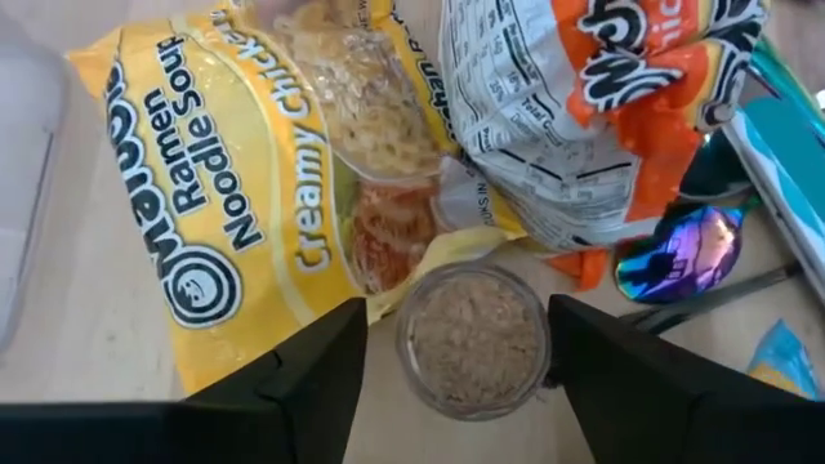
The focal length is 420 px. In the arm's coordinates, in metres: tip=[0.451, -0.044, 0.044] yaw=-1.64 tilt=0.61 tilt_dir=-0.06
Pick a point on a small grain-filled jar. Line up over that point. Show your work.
Small grain-filled jar: at (473, 338)
Where the gripper would land: (454, 309)
Gap right in the image ~ 0.004 m
Gap up in the image ~ -0.008 m
Image right, in the arm's axes = (cos(yaw), sin(yaw)) = (cos(-1.64), sin(-1.64)) = (-0.069, -0.998)
Image up, in the arm's axes = (-sin(yaw), cos(yaw)) = (0.998, -0.069)
Move = gap right * image right + gap up * image up = 0.004 * (-0.069, -0.998) + (-0.008) * (0.998, -0.069) = (-0.008, -0.003) m
Goal = tip + move = (0.451, -0.044) + (-0.008, -0.003) = (0.443, -0.047) m
Distance to move = sqrt((-0.008)**2 + (-0.003)**2) = 0.009 m
Already lined up (within 0.02 m)? 0.009 < 0.02, so yes
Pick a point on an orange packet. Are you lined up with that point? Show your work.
Orange packet: at (606, 117)
Where the gripper would land: (454, 309)
Gap right in the image ~ 0.030 m
Gap up in the image ~ 0.036 m
Image right, in the arm's axes = (cos(yaw), sin(yaw)) = (cos(-1.64), sin(-1.64)) = (-0.069, -0.998)
Image up, in the arm's axes = (-sin(yaw), cos(yaw)) = (0.998, -0.069)
Move = gap right * image right + gap up * image up = 0.030 * (-0.069, -0.998) + 0.036 * (0.998, -0.069) = (0.034, -0.032) m
Goal = tip + move = (0.451, -0.044) + (0.034, -0.032) = (0.485, -0.076) m
Distance to move = sqrt(0.034**2 + (-0.032)**2) = 0.047 m
Lined up (within 0.02 m)? 0.047 >= 0.02, so no
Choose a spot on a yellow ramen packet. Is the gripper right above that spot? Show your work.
Yellow ramen packet: at (246, 193)
Where the gripper would land: (454, 309)
Gap right in the image ~ -0.057 m
Gap up in the image ~ 0.032 m
Image right, in the arm's axes = (cos(yaw), sin(yaw)) = (cos(-1.64), sin(-1.64)) = (-0.069, -0.998)
Image up, in the arm's axes = (-sin(yaw), cos(yaw)) = (0.998, -0.069)
Move = gap right * image right + gap up * image up = -0.057 * (-0.069, -0.998) + 0.032 * (0.998, -0.069) = (0.036, 0.055) m
Goal = tip + move = (0.451, -0.044) + (0.036, 0.055) = (0.487, 0.011) m
Distance to move = sqrt(0.036**2 + 0.055**2) = 0.066 m
Lined up (within 0.02 m)? 0.066 >= 0.02, so no
